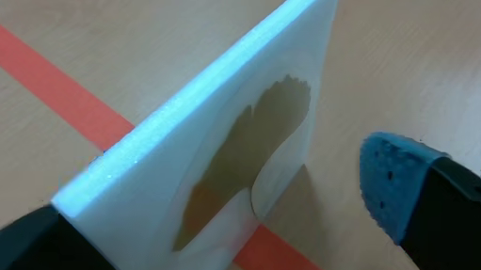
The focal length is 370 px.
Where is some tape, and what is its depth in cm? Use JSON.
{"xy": [33, 70], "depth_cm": 21.4}
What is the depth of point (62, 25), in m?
0.233
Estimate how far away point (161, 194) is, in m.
0.077
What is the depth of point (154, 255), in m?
0.088
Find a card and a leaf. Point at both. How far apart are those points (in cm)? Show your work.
Card: pixel (248, 80), depth ≈ 8.7 cm
Leaf: pixel (253, 136), depth ≈ 10.8 cm
Gap across the image ≈ 1.4 cm
Depth gap = 10.8 - 8.7 = 2.1 cm
Total distance = sqrt(gap across the image^2 + depth gap^2) = sqrt(1.4^2 + 2.1^2) = 2.5 cm
